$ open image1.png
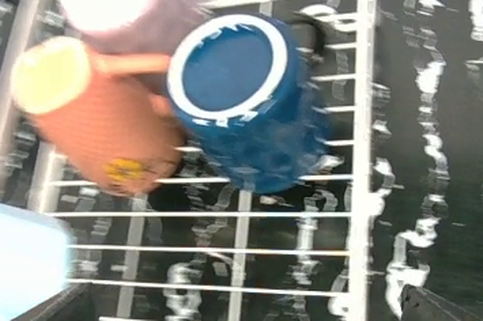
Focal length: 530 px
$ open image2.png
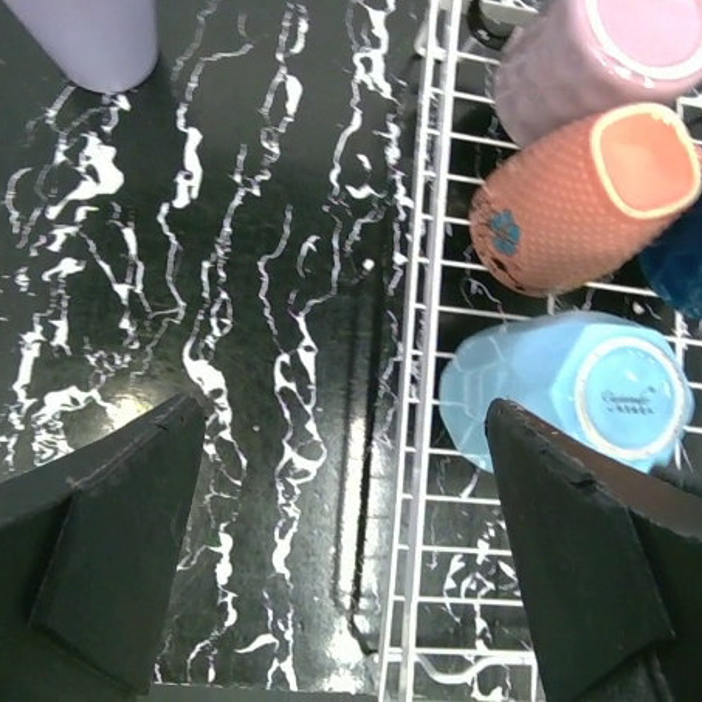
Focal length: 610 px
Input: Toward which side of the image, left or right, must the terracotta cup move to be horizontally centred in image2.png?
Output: left
